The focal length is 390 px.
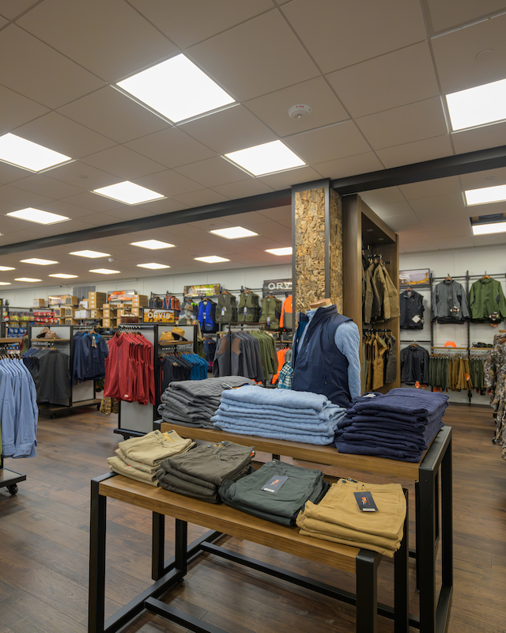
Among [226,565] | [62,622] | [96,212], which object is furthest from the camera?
[96,212]

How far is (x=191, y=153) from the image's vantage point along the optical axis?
151 inches

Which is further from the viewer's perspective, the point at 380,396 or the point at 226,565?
the point at 226,565

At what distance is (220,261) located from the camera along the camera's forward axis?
31.5 ft

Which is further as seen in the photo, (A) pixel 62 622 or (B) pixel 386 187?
(B) pixel 386 187

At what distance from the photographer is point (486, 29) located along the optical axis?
2266 millimetres

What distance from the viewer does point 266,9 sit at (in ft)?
7.01

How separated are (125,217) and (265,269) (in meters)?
4.95

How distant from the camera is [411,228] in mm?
6496

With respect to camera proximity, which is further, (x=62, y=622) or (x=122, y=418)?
(x=122, y=418)

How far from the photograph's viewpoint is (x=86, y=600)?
206cm

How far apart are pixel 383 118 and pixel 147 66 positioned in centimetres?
188

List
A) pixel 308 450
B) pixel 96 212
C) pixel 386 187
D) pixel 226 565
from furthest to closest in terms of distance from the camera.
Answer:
pixel 96 212 → pixel 386 187 → pixel 226 565 → pixel 308 450

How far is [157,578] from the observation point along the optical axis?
7.15ft

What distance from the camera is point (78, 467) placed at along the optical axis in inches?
162

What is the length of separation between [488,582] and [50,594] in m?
2.45

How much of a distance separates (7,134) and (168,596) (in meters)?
3.94

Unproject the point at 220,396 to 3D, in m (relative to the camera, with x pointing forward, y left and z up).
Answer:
(1.94, 0.16, -0.40)

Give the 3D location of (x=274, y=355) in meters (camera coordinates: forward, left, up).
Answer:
(7.17, -0.40, -0.72)

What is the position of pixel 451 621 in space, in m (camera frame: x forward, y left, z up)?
(1.95, -0.99, -1.52)

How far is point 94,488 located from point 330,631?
1.31 m

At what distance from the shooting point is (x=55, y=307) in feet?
45.1

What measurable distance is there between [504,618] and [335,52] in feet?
10.8
